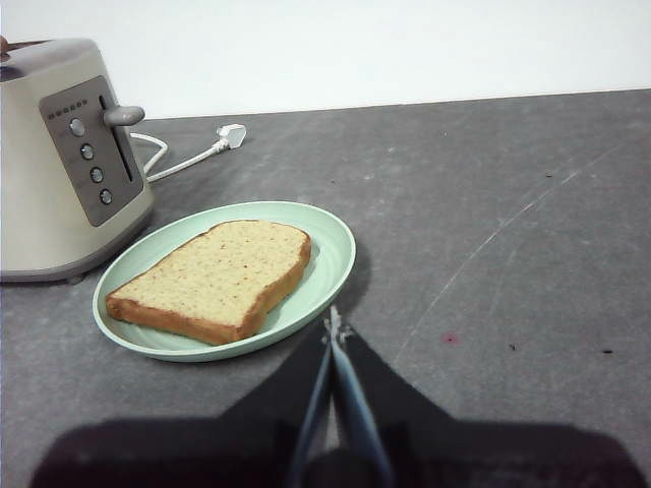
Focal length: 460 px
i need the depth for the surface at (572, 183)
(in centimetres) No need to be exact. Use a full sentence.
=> The surface at (572, 183) has a depth from the camera of 44 cm.
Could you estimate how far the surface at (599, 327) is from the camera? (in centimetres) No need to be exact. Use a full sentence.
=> In camera coordinates, the surface at (599, 327) has a depth of 29 cm.
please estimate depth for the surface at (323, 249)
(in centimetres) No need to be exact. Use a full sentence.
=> The distance between the camera and the surface at (323, 249) comes out to 39 cm.
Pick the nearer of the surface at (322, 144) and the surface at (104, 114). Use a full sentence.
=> The surface at (322, 144) and the surface at (104, 114) differ in depth, and the closer of them is the surface at (104, 114).
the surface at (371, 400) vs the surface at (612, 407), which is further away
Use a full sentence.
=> Seen from the camera, of the surface at (371, 400) and the surface at (612, 407) the further one is the surface at (612, 407).
